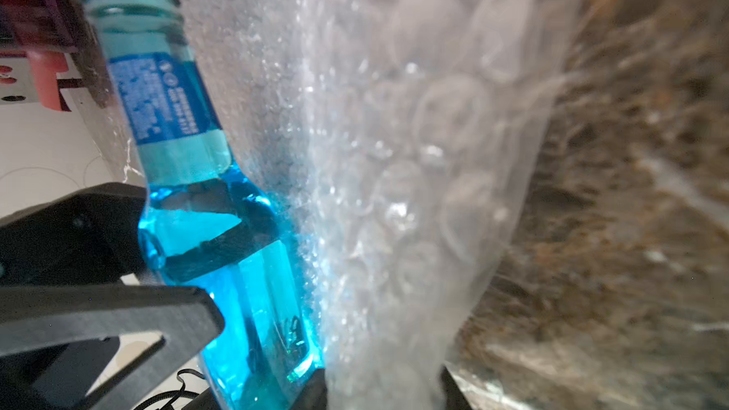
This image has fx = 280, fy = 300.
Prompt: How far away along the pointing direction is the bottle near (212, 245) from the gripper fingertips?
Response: Roughly 2.8 cm.

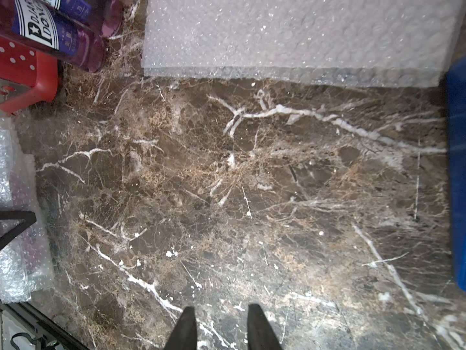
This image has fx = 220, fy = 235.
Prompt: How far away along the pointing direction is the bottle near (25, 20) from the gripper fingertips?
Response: Roughly 23.3 cm.

